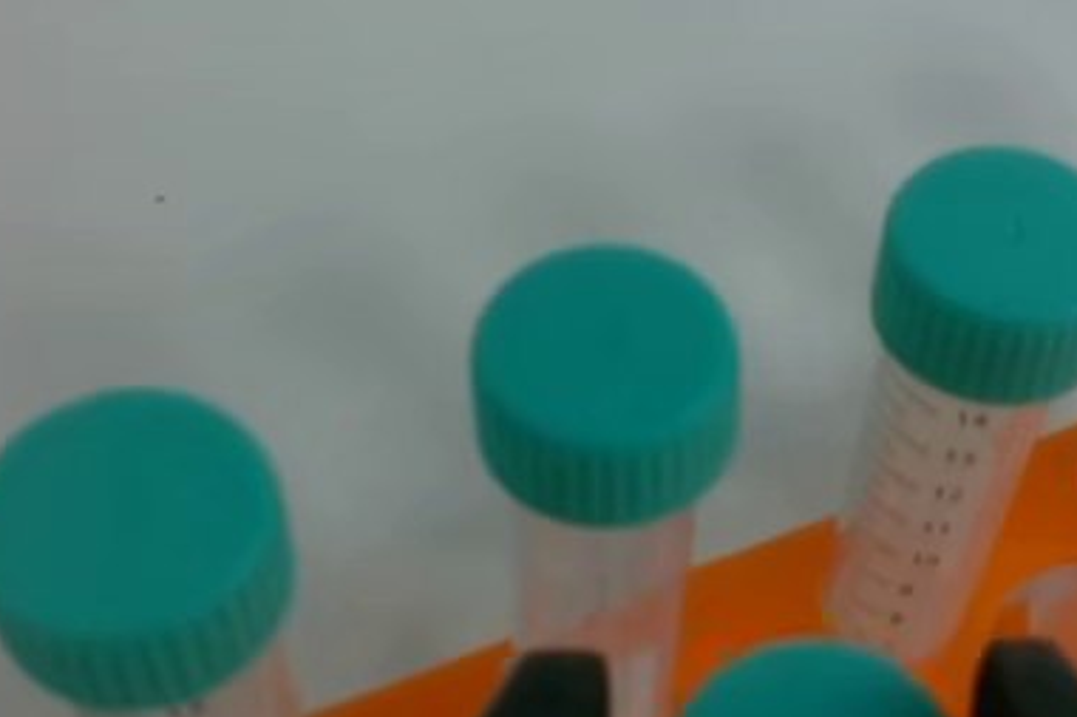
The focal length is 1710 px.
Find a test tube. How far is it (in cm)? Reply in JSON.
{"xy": [999, 284], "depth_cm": 13.9}
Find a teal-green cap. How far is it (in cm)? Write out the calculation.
Position in the image: (128, 537)
Opposite edges: (82, 400), (182, 701)
Size in pixels = sqrt((182 - 82)**2 + (701 - 400)**2) = 317 px
True size ~ 2.3 cm
Distance = focal length * true size / size in pixels = 1710 * 2.3 / 317 = 12.4 cm
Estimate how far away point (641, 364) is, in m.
0.134
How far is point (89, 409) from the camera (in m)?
0.125
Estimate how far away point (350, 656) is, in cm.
24.8
